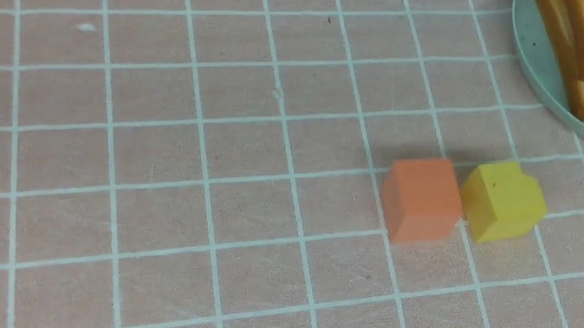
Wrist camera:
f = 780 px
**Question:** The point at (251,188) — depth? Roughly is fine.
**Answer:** Estimated at 44 centimetres.

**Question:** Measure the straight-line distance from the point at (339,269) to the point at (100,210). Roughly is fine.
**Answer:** Somewhere around 13 centimetres.

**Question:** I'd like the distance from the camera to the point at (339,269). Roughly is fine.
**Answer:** Depth: 43 centimetres.

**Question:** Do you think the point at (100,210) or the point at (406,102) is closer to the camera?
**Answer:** The point at (100,210) is closest.

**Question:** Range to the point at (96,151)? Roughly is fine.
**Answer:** Approximately 44 centimetres.

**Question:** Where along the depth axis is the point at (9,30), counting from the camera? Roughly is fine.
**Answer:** The point at (9,30) sits about 47 centimetres away.

